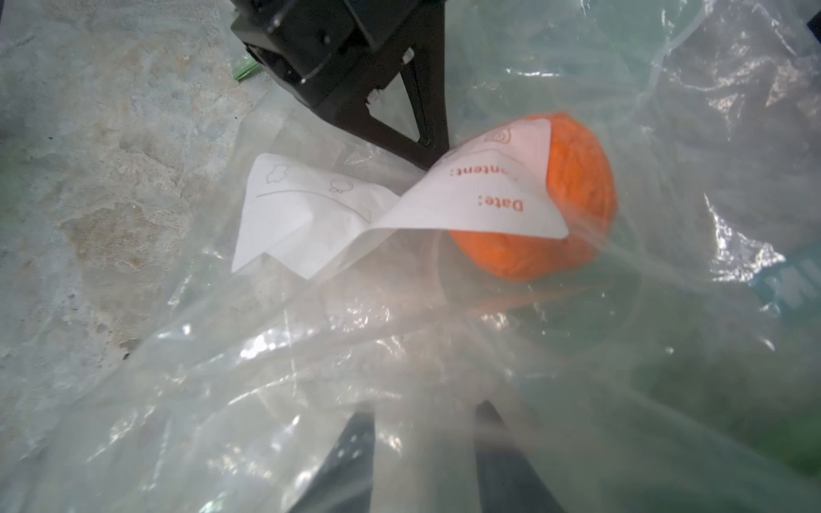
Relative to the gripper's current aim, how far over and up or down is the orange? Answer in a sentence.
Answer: For a straight-on approach to the orange, shift the end effector 2.2 in right and 2.8 in up.
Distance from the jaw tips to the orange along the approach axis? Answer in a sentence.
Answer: For the fingertips to be even with the orange, the arm must advance 1.6 in.
